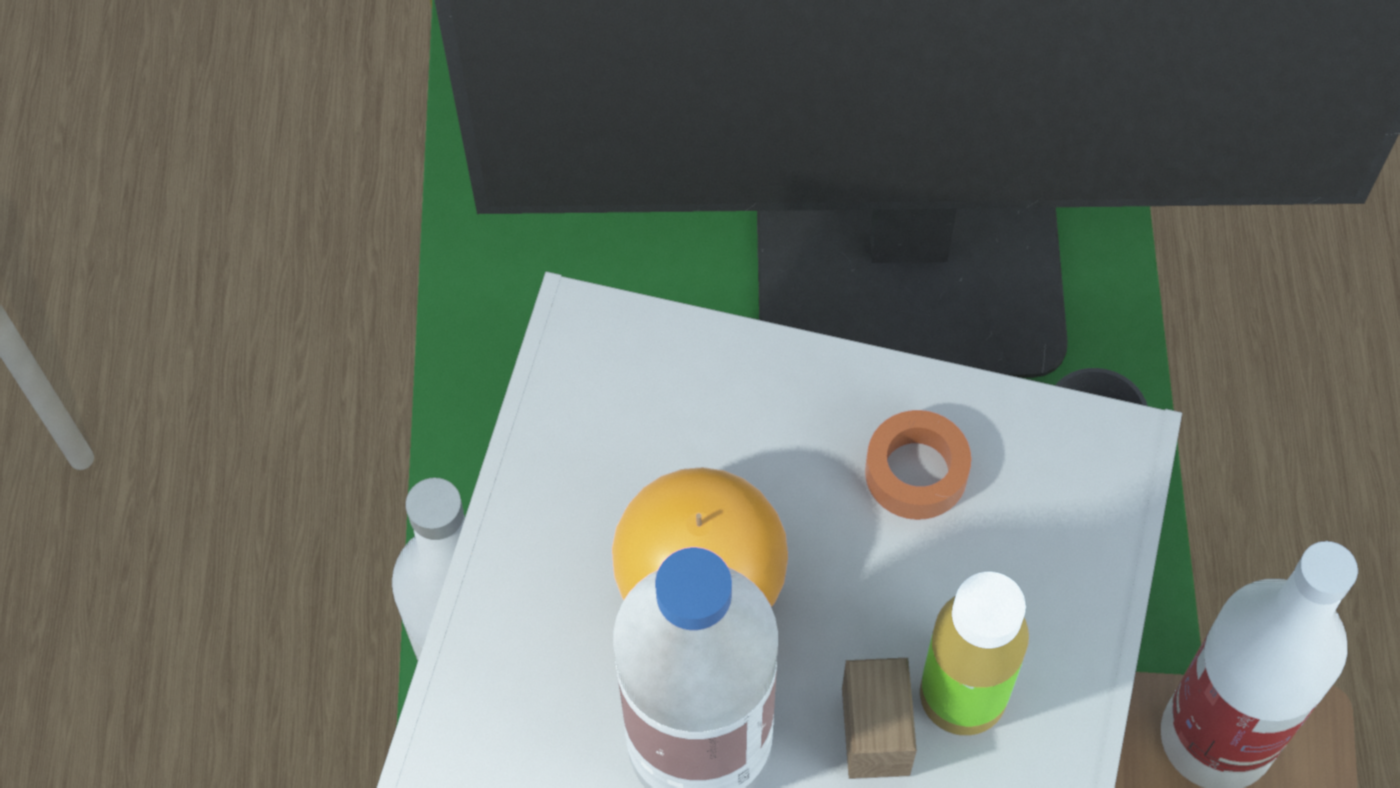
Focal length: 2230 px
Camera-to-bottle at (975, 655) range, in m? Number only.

0.97

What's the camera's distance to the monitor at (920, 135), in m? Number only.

1.45

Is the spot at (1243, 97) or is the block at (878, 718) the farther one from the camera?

spot at (1243, 97)

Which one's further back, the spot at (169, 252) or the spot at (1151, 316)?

spot at (169, 252)

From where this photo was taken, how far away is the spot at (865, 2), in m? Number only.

1.32

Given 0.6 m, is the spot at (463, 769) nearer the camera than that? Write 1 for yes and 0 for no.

0

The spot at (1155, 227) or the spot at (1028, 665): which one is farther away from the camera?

spot at (1155, 227)

